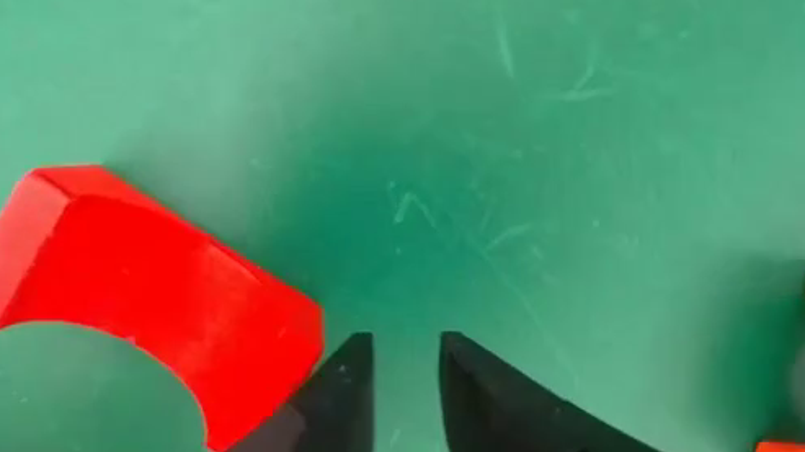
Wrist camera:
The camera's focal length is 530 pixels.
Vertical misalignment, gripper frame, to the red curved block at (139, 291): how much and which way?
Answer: up: 0.016 m
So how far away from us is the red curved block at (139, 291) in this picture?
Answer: 0.105 m
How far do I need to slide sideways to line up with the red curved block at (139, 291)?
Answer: left: 0.053 m
